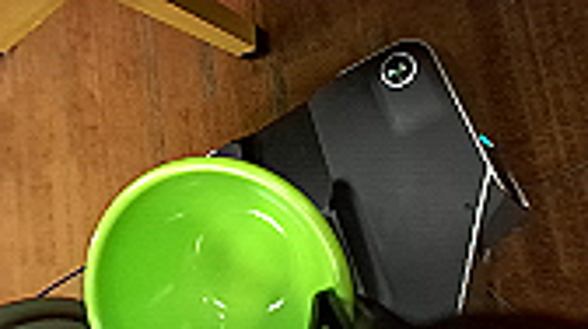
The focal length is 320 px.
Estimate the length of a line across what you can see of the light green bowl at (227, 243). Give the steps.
True span ~ 11.2 cm
Opposite edges: (92, 243), (337, 243)
Span in pixels = 337 - 92 = 245 px
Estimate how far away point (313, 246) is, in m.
0.143
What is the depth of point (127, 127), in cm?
135.7
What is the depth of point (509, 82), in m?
0.650
